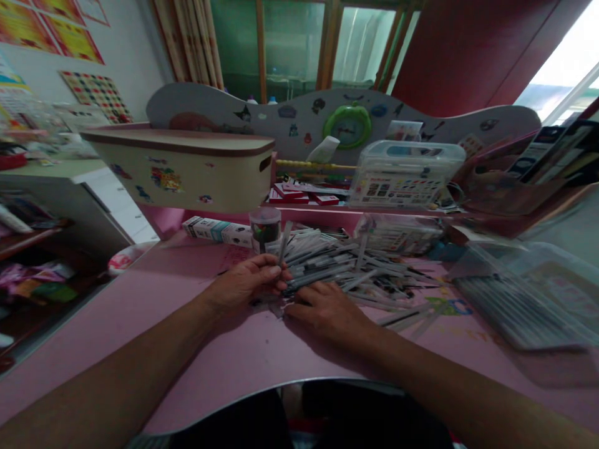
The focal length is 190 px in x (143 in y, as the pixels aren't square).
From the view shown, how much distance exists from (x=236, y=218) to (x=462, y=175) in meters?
0.531

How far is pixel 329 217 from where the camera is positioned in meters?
0.555

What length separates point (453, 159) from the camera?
30.9 cm

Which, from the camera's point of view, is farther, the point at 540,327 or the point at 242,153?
the point at 540,327

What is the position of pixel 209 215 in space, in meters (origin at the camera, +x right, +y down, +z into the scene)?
(-0.240, -0.034, 0.519)

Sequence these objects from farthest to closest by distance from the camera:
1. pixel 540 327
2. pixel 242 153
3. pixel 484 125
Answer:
pixel 484 125, pixel 540 327, pixel 242 153

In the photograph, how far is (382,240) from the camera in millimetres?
434

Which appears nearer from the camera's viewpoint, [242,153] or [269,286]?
[242,153]

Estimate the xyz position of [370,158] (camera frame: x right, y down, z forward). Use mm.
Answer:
(112, -139, 300)

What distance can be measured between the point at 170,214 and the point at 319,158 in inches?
15.29

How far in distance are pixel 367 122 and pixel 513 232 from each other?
44.2cm

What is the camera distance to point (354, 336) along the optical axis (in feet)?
0.780

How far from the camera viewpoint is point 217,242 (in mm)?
464

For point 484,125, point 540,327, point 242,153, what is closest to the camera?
point 242,153

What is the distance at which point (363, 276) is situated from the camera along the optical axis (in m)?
0.360

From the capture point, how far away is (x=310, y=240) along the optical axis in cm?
41.3

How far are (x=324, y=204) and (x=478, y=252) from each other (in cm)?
28.0

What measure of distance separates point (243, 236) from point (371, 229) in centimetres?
28.0

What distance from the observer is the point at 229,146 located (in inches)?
10.21

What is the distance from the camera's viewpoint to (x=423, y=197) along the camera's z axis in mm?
355

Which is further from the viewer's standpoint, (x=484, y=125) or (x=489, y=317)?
(x=484, y=125)

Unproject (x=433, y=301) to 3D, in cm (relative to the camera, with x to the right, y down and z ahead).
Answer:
(24.4, 18.6, 35.5)

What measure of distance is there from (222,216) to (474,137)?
0.596m
